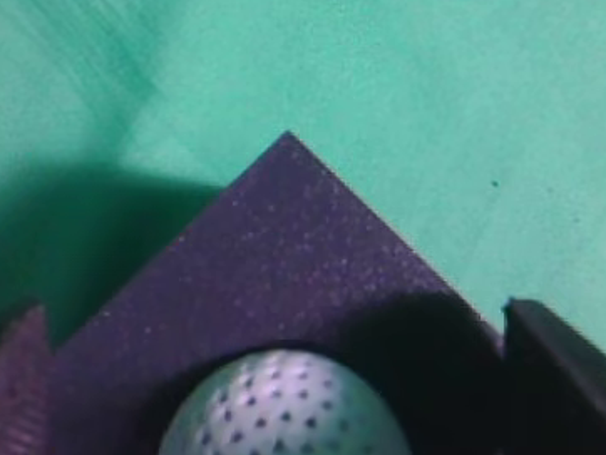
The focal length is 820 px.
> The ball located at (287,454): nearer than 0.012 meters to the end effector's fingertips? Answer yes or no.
No.
